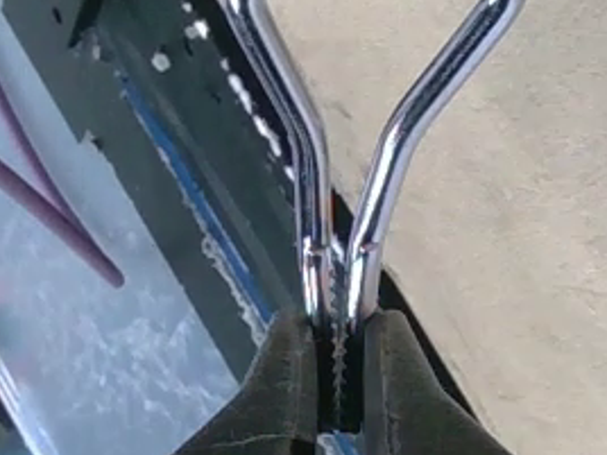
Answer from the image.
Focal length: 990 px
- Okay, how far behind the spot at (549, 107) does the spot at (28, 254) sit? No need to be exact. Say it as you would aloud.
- Thirty-five centimetres
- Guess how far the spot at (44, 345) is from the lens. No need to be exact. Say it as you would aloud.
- Sixty centimetres
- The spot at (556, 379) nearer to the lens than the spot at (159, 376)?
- Yes
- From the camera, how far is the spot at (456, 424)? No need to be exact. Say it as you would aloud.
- Ten centimetres
